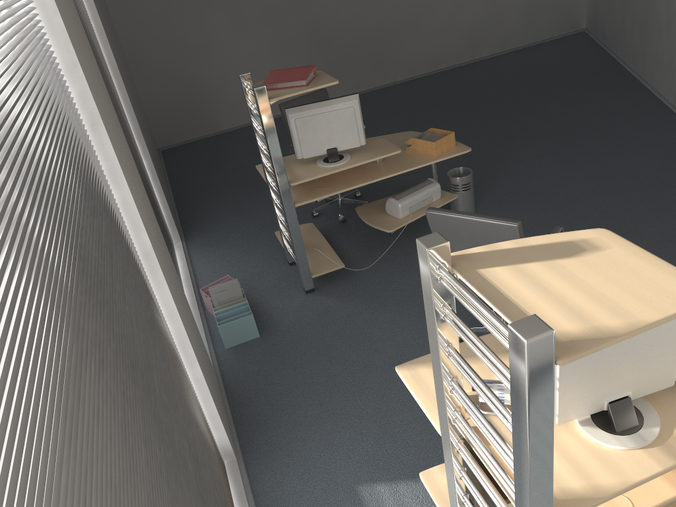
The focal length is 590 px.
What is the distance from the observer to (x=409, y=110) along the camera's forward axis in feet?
25.0

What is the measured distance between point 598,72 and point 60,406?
8.08 meters

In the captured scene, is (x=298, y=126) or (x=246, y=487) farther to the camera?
(x=298, y=126)

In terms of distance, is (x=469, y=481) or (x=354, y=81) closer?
(x=469, y=481)

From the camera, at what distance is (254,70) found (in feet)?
26.4

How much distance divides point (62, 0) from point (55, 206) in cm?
132

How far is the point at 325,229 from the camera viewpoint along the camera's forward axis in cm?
522

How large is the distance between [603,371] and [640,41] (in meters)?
6.58

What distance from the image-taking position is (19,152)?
3.63 ft

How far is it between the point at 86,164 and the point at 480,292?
1269 millimetres

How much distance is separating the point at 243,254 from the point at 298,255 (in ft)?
3.36

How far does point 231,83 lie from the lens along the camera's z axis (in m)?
8.00

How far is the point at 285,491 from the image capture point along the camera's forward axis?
292 cm

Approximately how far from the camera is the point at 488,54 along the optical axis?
29.9ft

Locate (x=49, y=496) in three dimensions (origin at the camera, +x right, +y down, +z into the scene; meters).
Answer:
(-0.35, 0.30, 0.71)

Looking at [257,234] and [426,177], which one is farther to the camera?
[426,177]

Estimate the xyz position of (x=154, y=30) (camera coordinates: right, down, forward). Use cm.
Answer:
(-233, -282, 741)

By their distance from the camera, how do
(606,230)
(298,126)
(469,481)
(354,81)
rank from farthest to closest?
1. (354,81)
2. (298,126)
3. (469,481)
4. (606,230)

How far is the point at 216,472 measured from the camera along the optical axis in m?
2.52

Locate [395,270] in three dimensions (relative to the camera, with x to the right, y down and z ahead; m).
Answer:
(0.43, 0.13, 4.45)

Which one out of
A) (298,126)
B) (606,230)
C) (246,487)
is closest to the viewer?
(606,230)

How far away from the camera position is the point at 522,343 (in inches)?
50.4

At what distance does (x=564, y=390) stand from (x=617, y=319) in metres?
0.42
